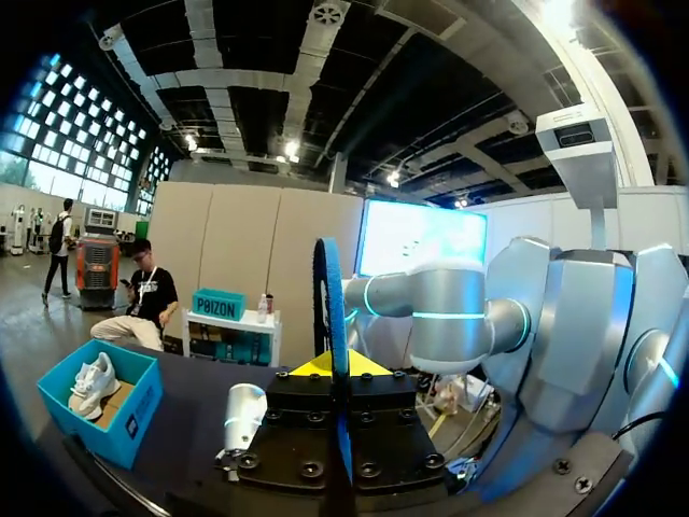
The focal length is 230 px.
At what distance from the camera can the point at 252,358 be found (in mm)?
1642

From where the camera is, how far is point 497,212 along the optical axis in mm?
2808

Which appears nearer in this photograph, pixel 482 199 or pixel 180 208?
pixel 180 208

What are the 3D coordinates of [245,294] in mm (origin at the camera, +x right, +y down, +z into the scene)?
(-956, 304, 2105)

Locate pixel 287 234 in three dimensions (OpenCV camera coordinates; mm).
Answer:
(-519, -283, 2119)

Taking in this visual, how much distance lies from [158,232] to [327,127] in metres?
4.950

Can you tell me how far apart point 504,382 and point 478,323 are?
29.7cm

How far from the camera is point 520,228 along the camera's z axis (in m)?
2.379

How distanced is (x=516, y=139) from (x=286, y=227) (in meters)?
5.656

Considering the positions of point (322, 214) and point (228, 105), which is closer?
point (322, 214)

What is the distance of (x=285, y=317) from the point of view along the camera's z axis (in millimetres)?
2140

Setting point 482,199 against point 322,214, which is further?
point 482,199

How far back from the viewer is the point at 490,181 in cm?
585.5

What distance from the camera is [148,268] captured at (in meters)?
1.442

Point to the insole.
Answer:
(327, 301)

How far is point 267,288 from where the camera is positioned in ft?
6.972

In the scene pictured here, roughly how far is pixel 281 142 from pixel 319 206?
507.8 cm

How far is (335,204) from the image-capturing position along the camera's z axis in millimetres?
2124
